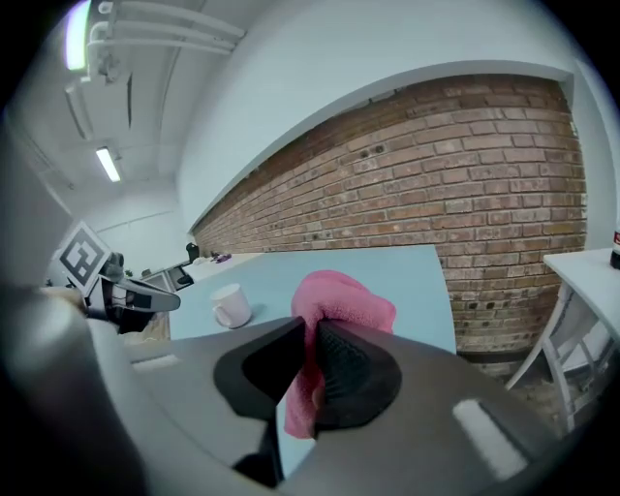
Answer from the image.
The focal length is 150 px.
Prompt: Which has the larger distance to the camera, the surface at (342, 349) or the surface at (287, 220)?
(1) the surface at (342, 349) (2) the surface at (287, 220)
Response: (2) the surface at (287, 220)

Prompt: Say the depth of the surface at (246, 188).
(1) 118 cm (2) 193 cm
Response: (1) 118 cm

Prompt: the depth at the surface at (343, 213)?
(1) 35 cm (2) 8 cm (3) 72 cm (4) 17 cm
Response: (3) 72 cm

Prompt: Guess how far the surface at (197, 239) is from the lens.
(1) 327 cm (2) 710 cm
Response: (1) 327 cm

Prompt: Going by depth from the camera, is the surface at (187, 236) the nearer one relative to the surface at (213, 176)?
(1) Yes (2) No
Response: (2) No

